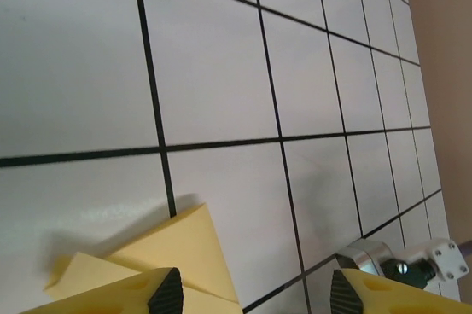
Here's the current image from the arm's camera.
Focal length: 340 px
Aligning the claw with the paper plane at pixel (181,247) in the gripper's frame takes 3.6 cm left and 3.9 cm down.
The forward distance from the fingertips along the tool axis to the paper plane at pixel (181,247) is 6.0 cm.
